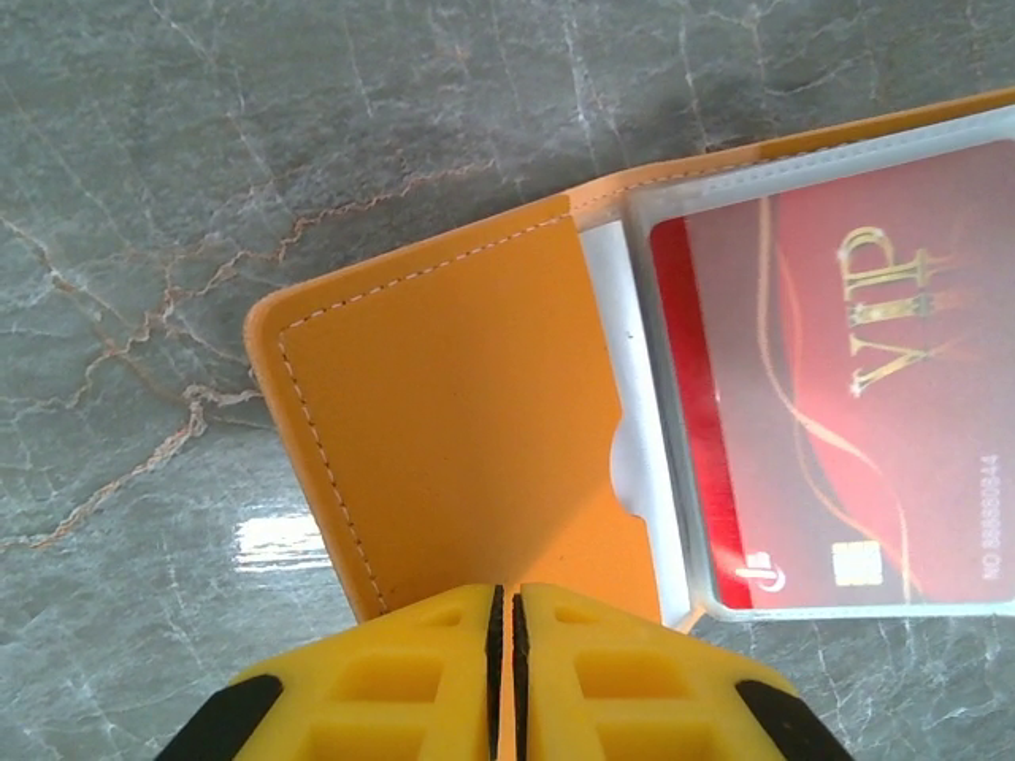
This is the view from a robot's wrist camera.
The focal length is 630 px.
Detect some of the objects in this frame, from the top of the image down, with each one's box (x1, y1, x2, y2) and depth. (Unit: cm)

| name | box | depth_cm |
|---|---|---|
| orange leather card holder | [246, 90, 1015, 618] | 9.0 |
| red VIP card | [650, 141, 1015, 609] | 10.7 |

